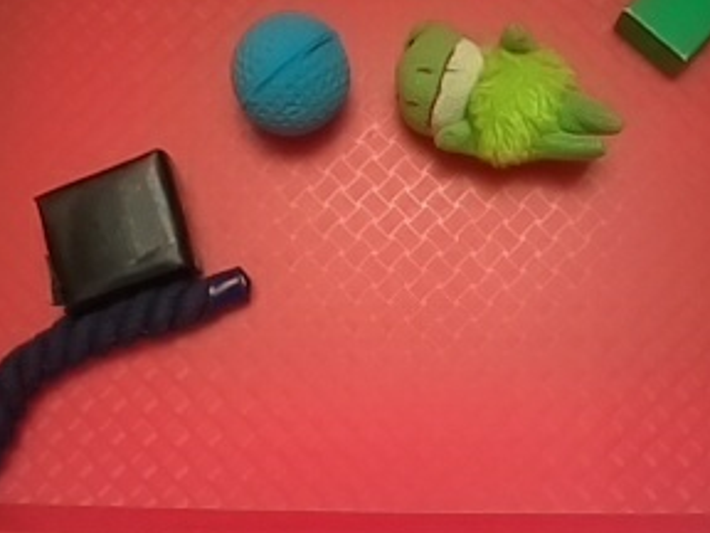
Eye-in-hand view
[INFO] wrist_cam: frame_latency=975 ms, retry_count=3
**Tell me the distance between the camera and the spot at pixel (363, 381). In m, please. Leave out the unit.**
0.294

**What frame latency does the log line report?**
The log line reports a frame latency of 975 ms.

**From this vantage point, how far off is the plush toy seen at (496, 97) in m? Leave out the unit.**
0.282

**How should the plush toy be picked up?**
Grip it gently around its fuzzy body and lift it straight up.

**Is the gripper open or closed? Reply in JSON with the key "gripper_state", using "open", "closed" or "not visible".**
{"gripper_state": "not visible"}

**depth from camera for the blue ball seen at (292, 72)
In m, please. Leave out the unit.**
0.284

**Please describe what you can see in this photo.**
A blue textured ball, a green plush toy, a black box-shaped object and a dark blue rope lie on a red surface with a woven pattern. The corner of a green block shows at the top right. The middle and lower right of the surface are empty.

